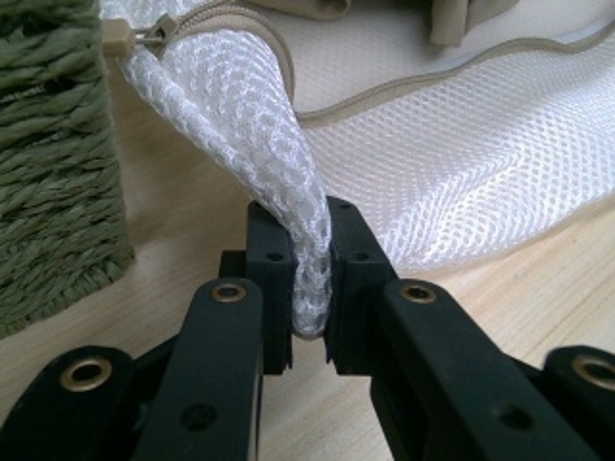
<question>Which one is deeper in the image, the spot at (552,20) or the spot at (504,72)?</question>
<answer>spot at (552,20)</answer>
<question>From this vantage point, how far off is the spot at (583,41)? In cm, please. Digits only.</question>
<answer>22.9</answer>
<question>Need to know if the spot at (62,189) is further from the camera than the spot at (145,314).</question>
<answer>no</answer>
